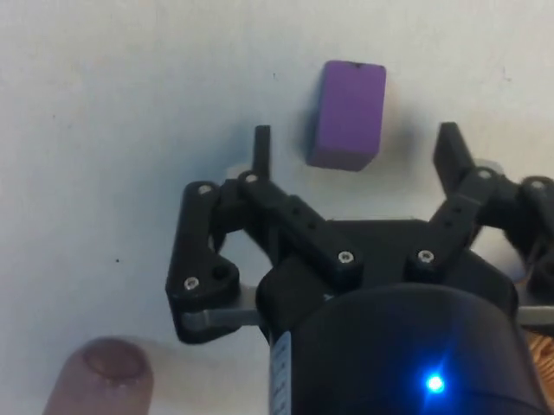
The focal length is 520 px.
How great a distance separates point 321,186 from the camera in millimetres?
291

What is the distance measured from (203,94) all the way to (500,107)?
14.6 cm

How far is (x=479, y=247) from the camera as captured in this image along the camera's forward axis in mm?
318

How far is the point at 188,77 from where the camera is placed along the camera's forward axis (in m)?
0.253

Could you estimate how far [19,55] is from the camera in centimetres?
24.9

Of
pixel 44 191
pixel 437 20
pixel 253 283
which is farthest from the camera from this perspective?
pixel 253 283

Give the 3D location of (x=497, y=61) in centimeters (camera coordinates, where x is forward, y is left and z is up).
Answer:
(24.6, -10.1, 7.2)

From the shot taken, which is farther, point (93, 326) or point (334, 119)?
point (93, 326)

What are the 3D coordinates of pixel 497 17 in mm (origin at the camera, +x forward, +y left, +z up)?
(234, -96, 88)

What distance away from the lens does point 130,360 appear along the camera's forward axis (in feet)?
1.217

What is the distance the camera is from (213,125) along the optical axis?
0.882ft

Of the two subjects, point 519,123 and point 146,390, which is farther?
point 146,390

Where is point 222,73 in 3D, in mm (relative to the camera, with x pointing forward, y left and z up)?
(252, 27, 68)

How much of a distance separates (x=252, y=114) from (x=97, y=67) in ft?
0.250

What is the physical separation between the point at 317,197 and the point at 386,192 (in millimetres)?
38

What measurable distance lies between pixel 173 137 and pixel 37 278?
14.3cm

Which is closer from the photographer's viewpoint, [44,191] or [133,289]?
[44,191]

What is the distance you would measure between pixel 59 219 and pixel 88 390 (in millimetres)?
113

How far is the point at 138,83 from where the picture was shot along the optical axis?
0.256m

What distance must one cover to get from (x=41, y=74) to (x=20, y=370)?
24.7cm

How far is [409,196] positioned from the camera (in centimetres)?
29.4

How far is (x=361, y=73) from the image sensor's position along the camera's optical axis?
9.62 inches

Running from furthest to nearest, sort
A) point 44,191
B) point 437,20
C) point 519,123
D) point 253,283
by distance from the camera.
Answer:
point 253,283, point 44,191, point 519,123, point 437,20
